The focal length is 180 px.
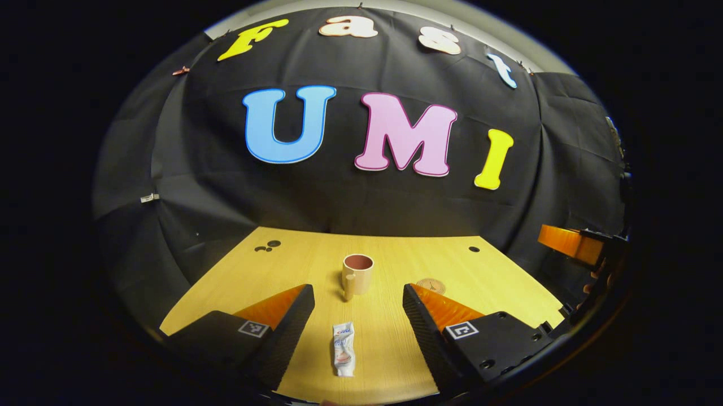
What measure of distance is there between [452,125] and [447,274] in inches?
23.52

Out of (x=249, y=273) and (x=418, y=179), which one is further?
(x=418, y=179)

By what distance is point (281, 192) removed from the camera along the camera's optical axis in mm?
637

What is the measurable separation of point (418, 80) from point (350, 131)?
0.335 m

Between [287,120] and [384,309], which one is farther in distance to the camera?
[287,120]

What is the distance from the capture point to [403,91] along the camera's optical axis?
481mm

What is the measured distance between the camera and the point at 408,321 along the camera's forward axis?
329 millimetres

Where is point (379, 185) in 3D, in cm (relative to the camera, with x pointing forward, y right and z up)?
(64.1, 6.9, 9.1)

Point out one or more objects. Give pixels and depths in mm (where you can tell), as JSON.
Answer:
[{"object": "small white toothpaste tube", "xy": [343, 356]}, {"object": "wooden desktop", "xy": [237, 276], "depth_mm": 400}, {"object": "round brown coaster", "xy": [431, 285], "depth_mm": 462}, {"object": "beige cup", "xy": [357, 273], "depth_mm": 390}]

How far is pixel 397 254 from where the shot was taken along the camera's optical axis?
632 millimetres

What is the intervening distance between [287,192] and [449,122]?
67.0 cm

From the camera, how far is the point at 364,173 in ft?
2.028

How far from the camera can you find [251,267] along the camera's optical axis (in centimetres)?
45.7

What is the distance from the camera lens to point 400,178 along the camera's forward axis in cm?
63.2

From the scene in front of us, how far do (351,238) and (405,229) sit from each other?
23.3 centimetres

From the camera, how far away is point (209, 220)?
588 millimetres

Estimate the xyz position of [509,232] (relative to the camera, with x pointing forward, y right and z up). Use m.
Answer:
(0.776, 0.866, -0.162)

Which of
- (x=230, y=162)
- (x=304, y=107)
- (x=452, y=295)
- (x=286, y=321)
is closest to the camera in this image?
(x=286, y=321)
